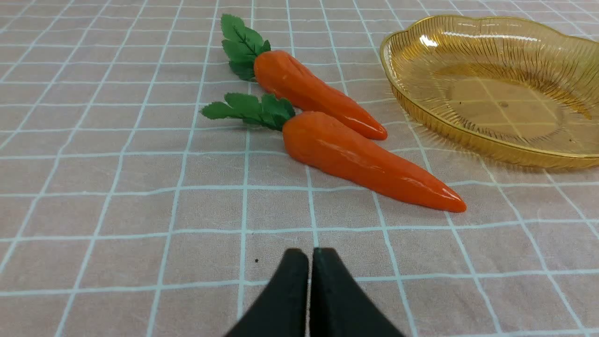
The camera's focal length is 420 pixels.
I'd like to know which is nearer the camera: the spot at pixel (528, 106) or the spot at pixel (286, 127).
spot at pixel (286, 127)
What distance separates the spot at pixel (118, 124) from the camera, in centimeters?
37.1
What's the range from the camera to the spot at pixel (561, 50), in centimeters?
45.0
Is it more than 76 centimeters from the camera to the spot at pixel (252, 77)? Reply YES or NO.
NO.
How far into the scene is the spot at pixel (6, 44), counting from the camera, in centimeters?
47.0
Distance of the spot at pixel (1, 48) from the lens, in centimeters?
46.2
